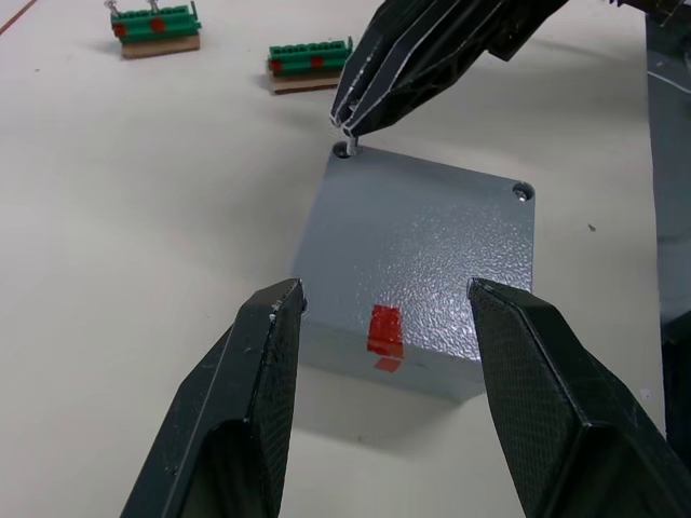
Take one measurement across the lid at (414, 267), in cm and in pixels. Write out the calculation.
Actual size ~ 8.2 cm
Opposite edges: (386, 384), (440, 164)
Size in pixels = sqrt((440 - 386)**2 + (384 - 164)**2) = 227 px
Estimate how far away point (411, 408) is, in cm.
16.1
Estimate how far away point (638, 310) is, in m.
0.20
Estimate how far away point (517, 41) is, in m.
0.15
